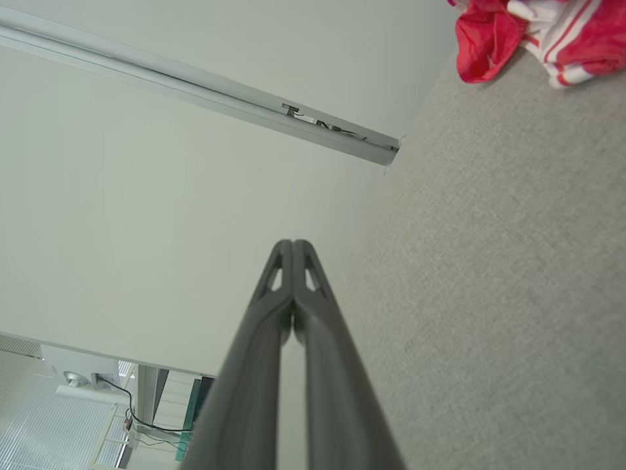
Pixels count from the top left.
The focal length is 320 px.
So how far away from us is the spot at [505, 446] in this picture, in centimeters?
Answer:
16.6 centimeters
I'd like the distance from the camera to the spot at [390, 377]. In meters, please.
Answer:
0.267 meters
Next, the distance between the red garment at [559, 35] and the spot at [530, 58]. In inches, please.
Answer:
1.3 inches
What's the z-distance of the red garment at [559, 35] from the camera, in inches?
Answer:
7.2 inches
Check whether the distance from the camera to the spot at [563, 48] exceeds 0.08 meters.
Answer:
Yes
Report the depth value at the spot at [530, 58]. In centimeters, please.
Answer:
21.6 centimeters
